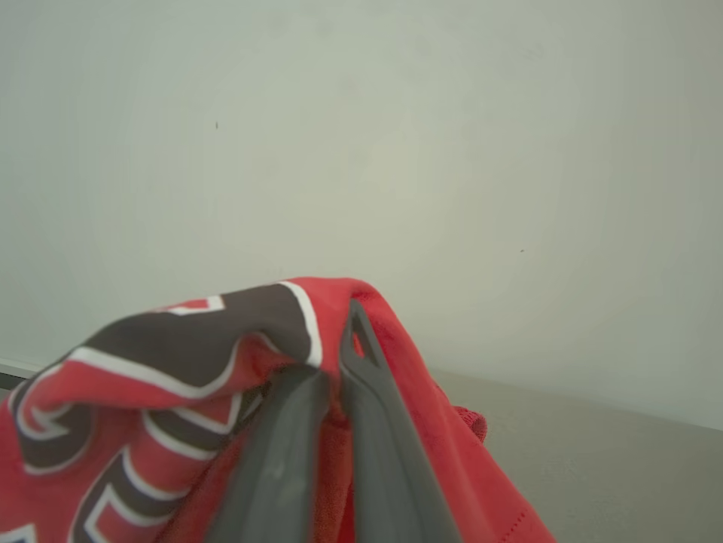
How far does the spot at (587,20) lie from the point of view of this shot, in metres? Return JSON.
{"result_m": 0.559}

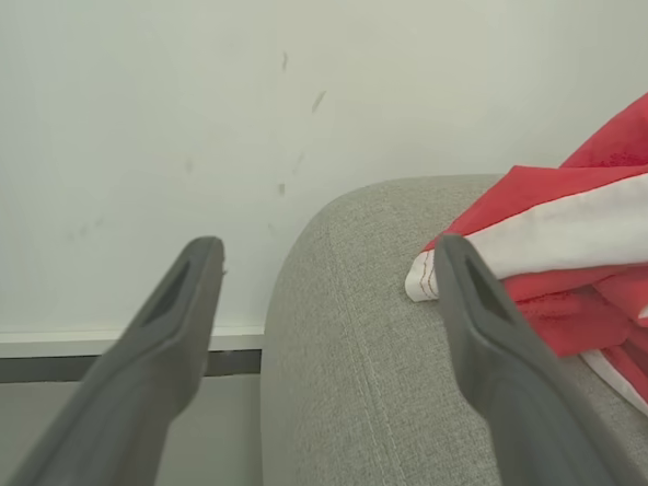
How far does the spot at (108,382) lie from the point of view of this shot, in metres? Return JSON.
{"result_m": 0.076}

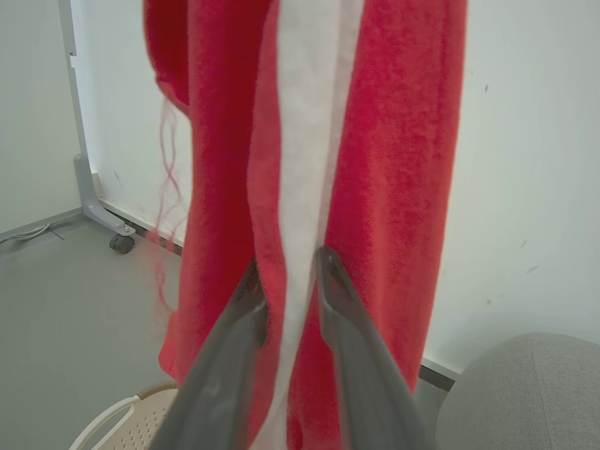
How far does the spot at (82,64) lie from the point of view of this shot, in metres? Return JSON.
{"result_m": 0.821}

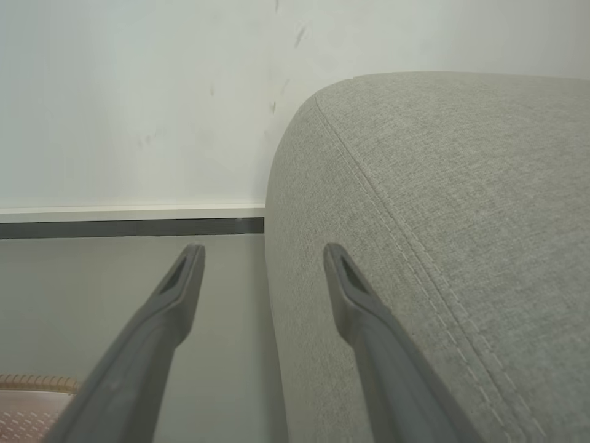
How far does the spot at (574,277) lie from the point of view of this shot, in metres? Return JSON.
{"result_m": 0.101}

